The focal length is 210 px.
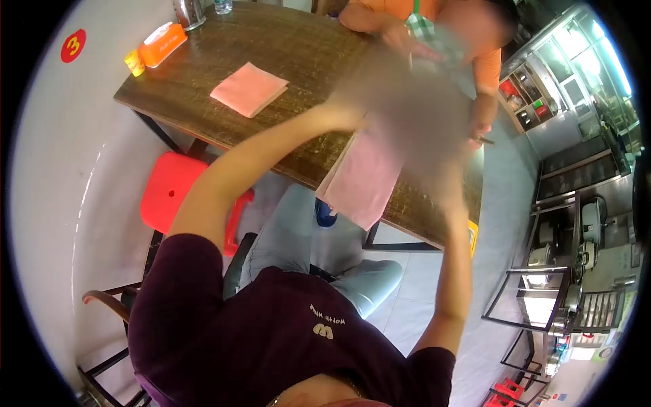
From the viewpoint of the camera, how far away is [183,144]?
80.3cm

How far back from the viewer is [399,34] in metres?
0.350

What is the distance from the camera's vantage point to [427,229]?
0.428m

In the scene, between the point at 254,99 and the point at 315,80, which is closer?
the point at 254,99

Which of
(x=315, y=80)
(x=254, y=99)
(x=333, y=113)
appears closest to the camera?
(x=333, y=113)

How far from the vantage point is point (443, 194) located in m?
0.293

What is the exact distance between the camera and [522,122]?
6.024 ft

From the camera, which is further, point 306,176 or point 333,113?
point 306,176

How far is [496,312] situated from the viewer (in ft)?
3.805

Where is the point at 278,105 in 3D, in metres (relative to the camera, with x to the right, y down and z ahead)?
(-0.115, -0.212, 0.417)

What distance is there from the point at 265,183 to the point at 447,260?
1010 mm

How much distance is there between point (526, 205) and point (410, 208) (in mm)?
2921

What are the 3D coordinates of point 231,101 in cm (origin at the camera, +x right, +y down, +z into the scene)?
(-21.5, -21.6, 37.6)

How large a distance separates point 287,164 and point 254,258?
311 millimetres

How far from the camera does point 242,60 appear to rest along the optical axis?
0.419 m

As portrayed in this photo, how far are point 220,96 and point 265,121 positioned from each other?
0.131 meters

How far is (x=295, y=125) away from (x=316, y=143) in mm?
126

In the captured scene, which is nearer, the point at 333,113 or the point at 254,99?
the point at 333,113

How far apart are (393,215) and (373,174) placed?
0.094 meters

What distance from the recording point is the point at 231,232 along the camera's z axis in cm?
100.5

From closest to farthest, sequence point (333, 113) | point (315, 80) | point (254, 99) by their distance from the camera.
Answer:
point (333, 113) → point (254, 99) → point (315, 80)

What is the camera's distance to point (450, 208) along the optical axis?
289mm

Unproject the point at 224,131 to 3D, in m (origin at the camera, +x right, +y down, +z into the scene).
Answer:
(-0.220, -0.147, 0.375)
